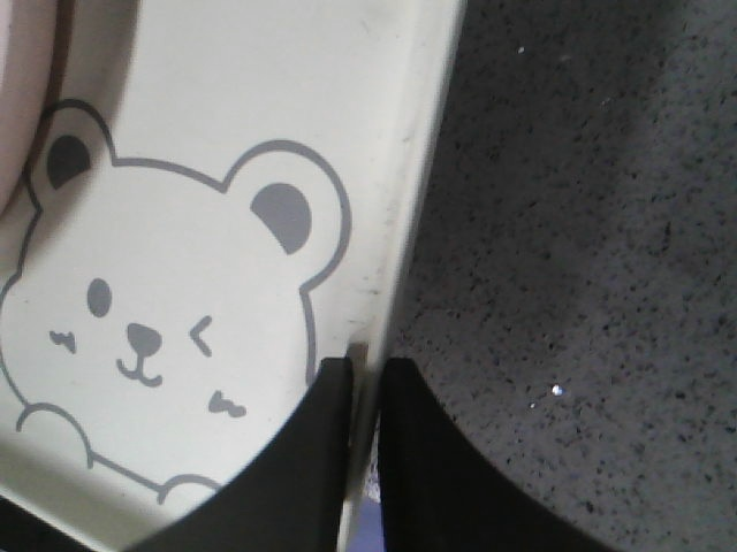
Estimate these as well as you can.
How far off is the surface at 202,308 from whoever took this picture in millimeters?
144mm
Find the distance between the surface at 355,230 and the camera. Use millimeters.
128mm
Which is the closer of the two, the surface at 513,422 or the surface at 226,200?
the surface at 226,200
